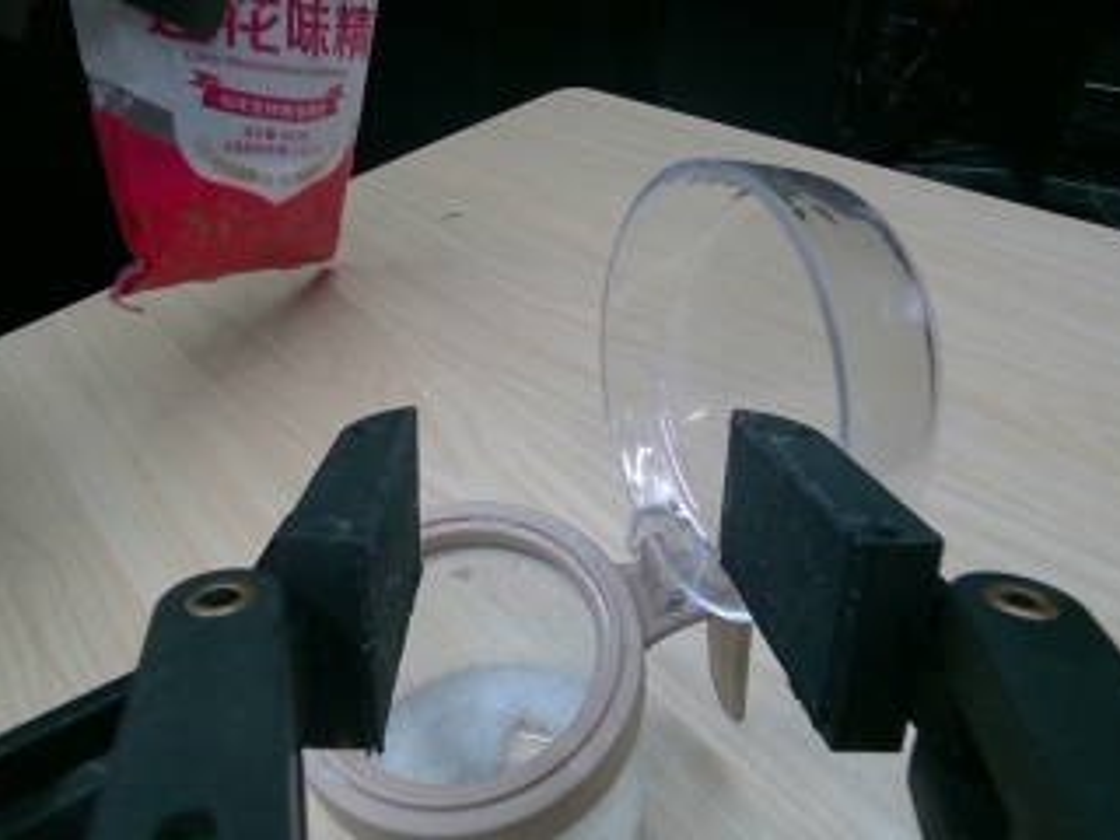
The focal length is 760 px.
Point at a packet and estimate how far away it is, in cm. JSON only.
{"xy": [225, 110], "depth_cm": 34.1}
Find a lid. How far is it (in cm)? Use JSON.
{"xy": [764, 302], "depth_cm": 14.8}
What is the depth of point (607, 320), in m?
0.17
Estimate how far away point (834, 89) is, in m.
1.48
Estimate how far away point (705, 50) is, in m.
1.45
